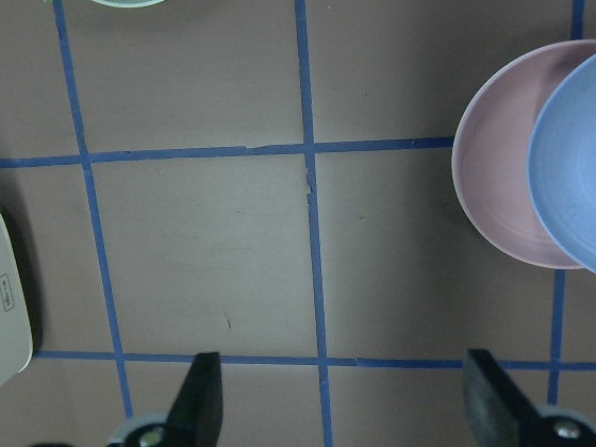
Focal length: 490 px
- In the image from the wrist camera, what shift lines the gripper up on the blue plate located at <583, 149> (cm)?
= 24.1 to the right / 6.4 up
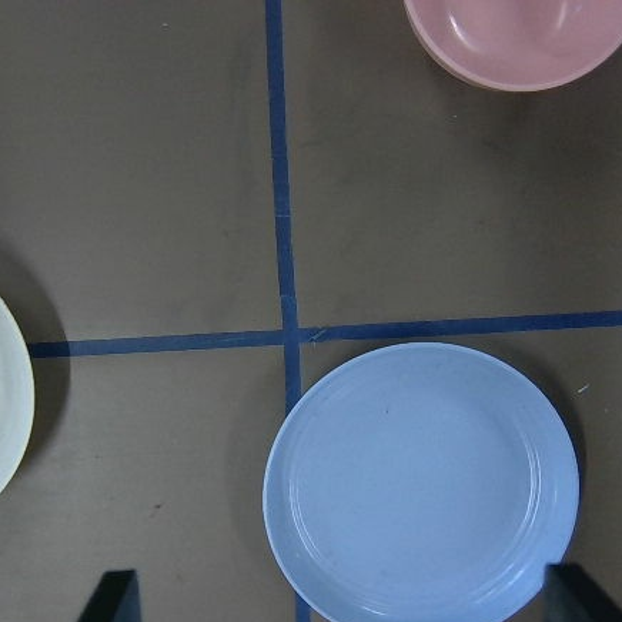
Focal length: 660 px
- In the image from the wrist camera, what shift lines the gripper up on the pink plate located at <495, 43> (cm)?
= 11.3 to the right / 21.1 up
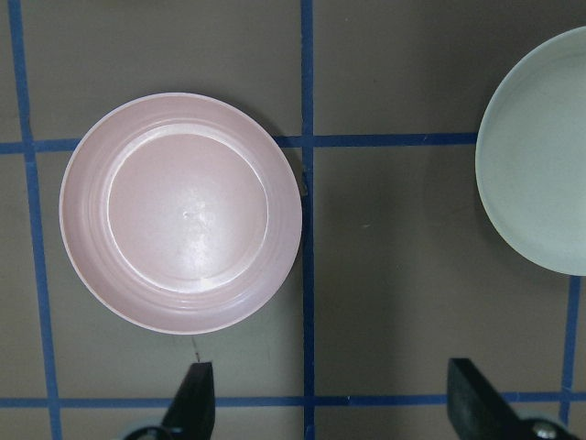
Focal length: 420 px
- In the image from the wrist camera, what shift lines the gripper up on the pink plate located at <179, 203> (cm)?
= 11.5 to the left / 4.9 up
